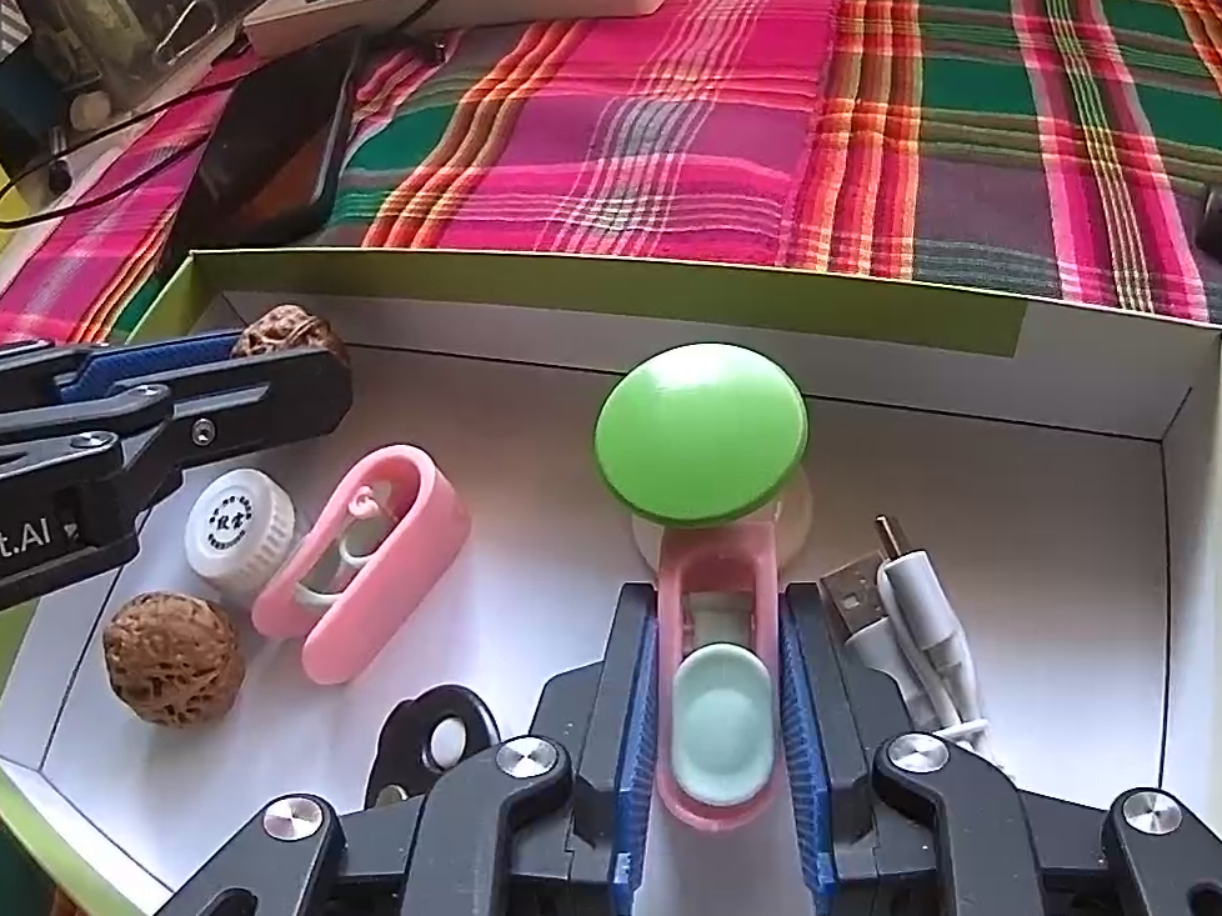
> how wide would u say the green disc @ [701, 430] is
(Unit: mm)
Approximately 34 mm
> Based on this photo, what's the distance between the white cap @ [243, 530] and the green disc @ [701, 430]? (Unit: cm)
Approximately 9.8 cm
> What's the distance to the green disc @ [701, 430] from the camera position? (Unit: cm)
Approximately 11.8 cm
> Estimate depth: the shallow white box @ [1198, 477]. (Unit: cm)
Approximately 11.4 cm
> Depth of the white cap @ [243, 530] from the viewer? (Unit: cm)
Approximately 13.5 cm
